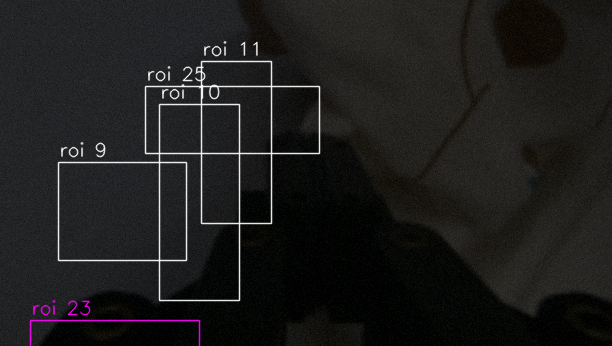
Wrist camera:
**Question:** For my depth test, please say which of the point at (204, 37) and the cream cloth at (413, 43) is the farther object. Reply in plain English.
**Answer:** The point at (204, 37) is farther.

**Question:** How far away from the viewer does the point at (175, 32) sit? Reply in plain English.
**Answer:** Looks like 0.196 m.

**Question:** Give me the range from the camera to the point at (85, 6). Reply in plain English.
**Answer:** Estimated at 0.195 m.

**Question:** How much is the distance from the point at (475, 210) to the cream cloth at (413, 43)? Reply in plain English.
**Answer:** About 0.054 m apart.

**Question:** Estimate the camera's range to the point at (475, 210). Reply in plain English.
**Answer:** 0.129 m or so.

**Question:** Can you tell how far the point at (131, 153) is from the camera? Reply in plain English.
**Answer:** It's about 0.160 m away.

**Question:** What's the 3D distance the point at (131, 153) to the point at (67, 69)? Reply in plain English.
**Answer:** I get 0.053 m.

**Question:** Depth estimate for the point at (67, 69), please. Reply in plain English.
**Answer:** Around 0.175 m.

